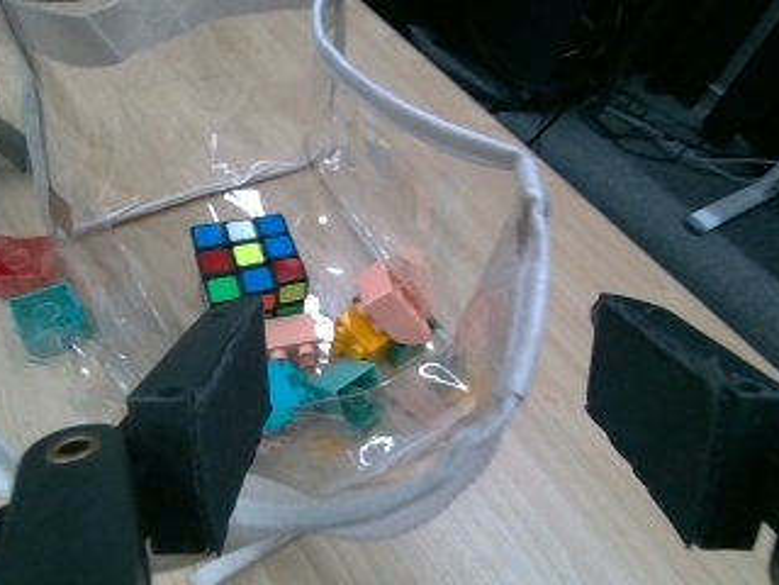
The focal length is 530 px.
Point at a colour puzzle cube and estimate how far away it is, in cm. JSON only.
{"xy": [247, 254], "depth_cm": 29.9}
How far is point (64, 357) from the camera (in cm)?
30.3
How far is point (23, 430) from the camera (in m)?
0.28
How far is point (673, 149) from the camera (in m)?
1.76
